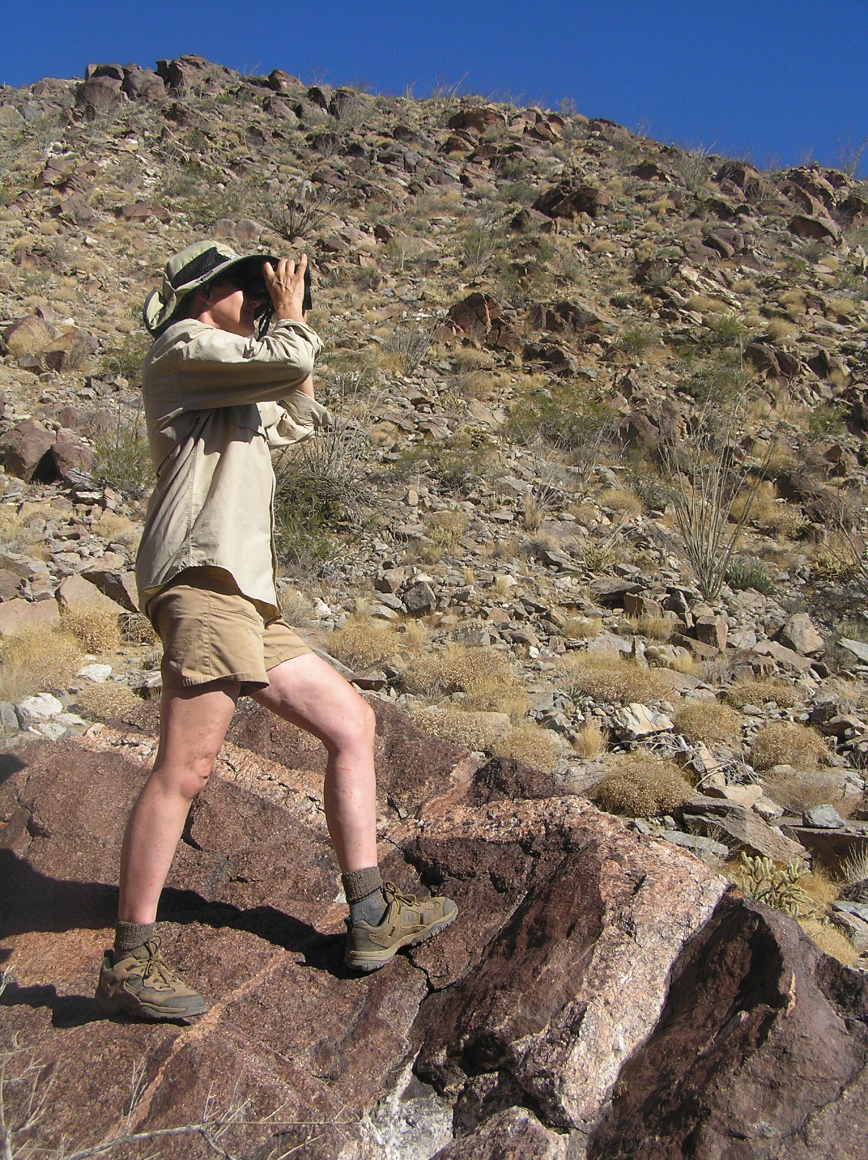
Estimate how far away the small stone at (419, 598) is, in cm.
677.0
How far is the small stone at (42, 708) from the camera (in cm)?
402.0
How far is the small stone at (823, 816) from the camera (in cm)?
394.7
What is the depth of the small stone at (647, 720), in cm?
483.2
